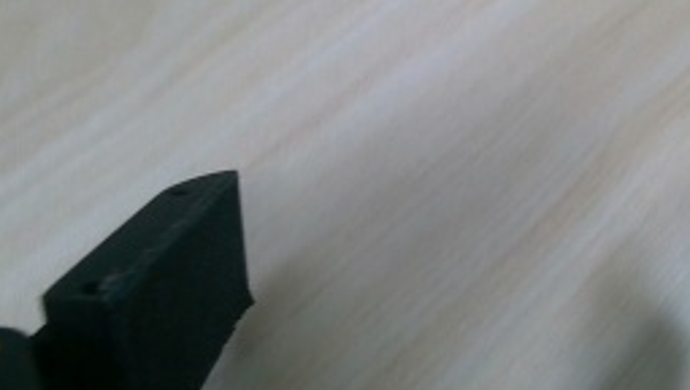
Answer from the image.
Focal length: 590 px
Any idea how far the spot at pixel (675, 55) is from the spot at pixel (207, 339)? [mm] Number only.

117

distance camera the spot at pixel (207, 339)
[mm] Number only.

83

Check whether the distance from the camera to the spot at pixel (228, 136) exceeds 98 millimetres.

yes

